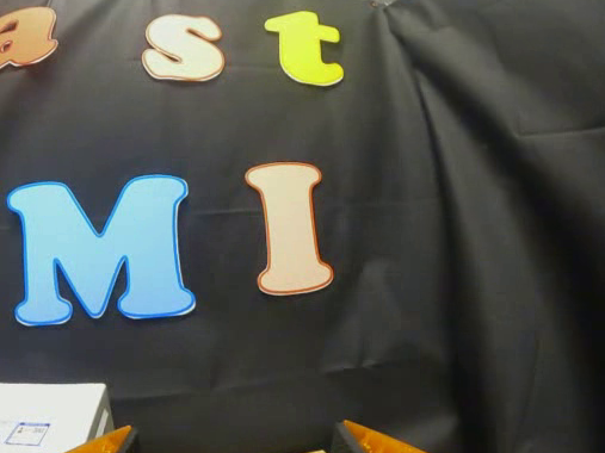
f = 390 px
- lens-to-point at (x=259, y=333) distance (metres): 0.723
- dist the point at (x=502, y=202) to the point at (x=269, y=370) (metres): 0.600
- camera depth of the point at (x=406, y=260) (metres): 0.826
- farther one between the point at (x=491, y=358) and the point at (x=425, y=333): point at (x=425, y=333)
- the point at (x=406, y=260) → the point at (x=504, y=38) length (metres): 0.611
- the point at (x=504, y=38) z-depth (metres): 0.641
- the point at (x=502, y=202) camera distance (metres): 0.677
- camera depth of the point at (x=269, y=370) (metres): 0.713
